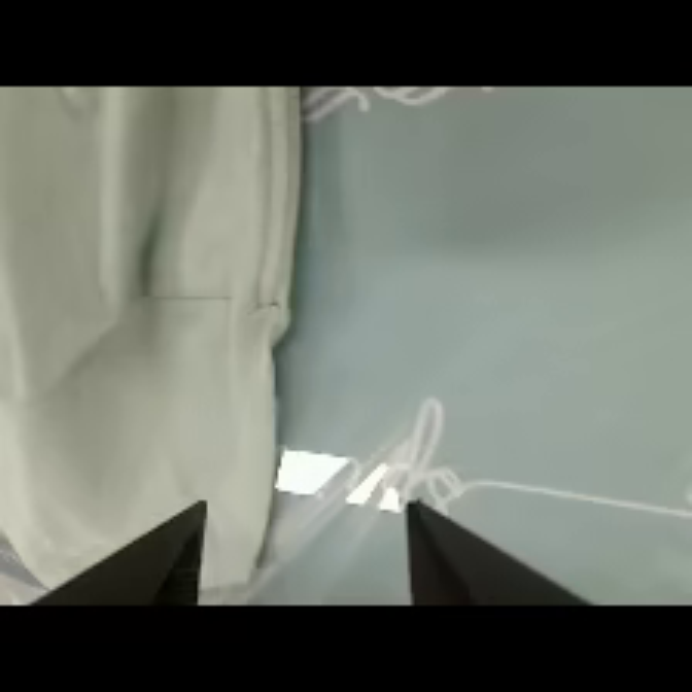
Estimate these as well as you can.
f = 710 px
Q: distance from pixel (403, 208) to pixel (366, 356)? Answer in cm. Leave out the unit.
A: 5.5
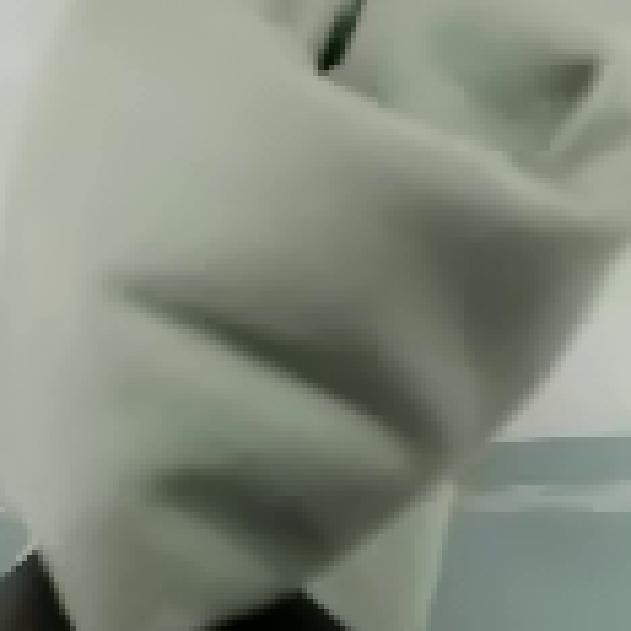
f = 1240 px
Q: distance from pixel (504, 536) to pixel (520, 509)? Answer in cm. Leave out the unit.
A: 1.1
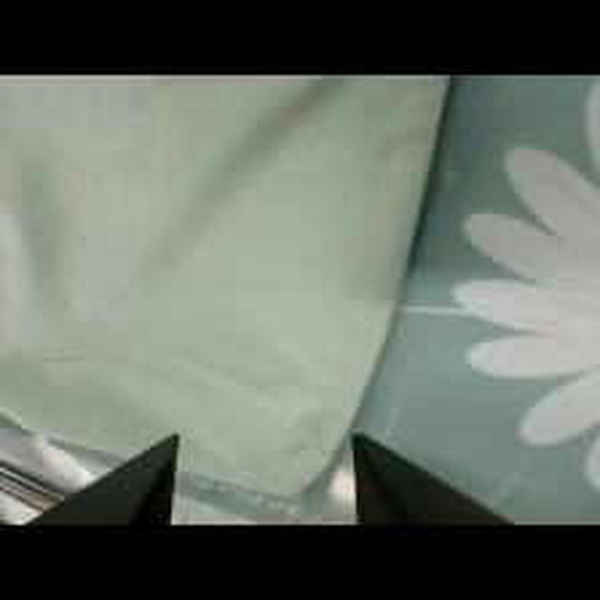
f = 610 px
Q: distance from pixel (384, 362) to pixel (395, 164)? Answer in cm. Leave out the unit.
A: 7.5
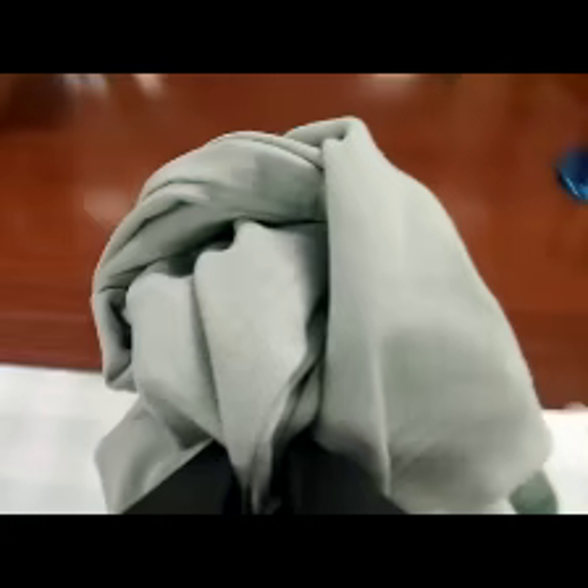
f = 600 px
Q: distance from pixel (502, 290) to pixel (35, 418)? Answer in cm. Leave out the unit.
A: 57.6
